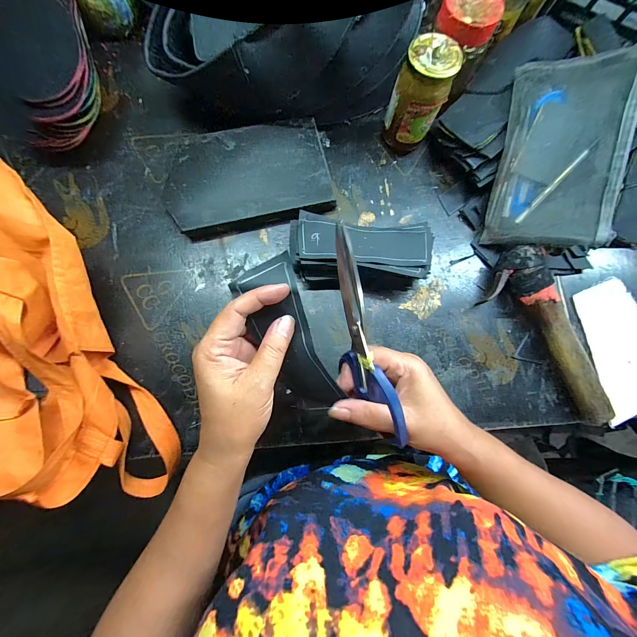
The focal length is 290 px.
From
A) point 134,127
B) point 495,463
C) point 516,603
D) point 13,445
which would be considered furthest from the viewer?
point 134,127

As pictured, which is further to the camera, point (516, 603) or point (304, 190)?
point (304, 190)

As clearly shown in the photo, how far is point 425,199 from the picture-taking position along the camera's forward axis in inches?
15.74

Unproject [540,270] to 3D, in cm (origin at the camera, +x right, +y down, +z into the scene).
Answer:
(26.1, -5.6, 34.0)

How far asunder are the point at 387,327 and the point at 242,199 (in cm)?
24.4

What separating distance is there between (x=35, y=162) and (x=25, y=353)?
29.5cm

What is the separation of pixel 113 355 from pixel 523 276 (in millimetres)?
493

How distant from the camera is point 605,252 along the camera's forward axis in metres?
0.392

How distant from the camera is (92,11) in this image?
1.255 feet

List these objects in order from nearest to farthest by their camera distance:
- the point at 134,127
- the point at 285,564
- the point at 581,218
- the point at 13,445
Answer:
1. the point at 285,564
2. the point at 13,445
3. the point at 581,218
4. the point at 134,127

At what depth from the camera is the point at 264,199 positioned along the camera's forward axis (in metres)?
0.365

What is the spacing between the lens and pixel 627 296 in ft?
1.253

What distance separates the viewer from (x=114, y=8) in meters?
0.388

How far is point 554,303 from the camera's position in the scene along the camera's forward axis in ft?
1.120

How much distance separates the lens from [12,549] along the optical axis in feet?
3.081

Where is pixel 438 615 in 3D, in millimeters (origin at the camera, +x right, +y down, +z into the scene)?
(67, 167, 163)

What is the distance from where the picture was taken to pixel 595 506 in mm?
264

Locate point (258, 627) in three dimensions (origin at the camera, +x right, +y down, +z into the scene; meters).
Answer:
(-0.035, 0.178, 0.166)

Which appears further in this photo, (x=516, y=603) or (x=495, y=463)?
(x=495, y=463)

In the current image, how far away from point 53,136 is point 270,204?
10.70 inches

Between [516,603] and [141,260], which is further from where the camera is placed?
[141,260]

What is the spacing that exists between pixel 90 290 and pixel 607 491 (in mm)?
786

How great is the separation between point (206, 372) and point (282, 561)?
0.146 meters
